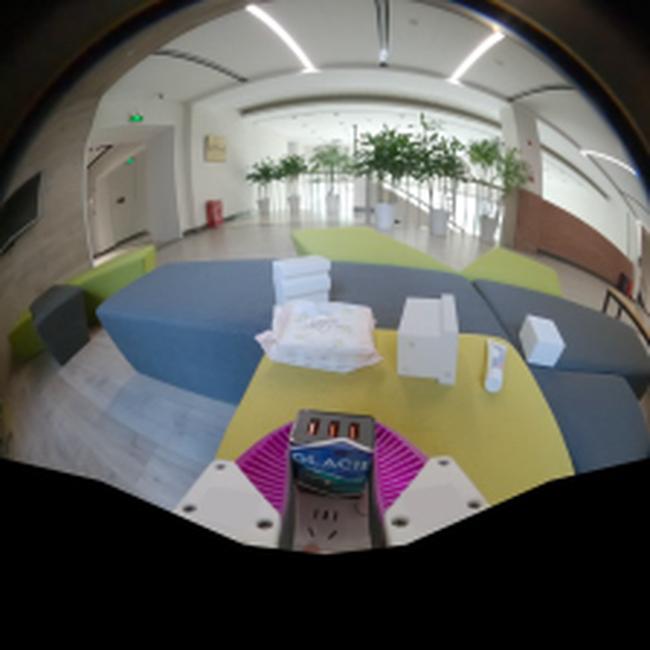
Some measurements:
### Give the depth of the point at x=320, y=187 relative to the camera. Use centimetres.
Around 540 cm

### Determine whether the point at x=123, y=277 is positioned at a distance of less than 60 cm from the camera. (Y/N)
N

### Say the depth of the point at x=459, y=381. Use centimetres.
Around 29 cm

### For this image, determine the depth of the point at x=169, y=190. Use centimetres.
Around 356 cm

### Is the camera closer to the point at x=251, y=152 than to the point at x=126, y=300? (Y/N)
N

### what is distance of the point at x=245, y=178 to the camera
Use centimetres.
Around 534 cm

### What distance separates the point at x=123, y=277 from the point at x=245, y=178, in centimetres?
Around 528 cm

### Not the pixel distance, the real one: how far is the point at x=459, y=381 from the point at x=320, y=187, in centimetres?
Around 610 cm

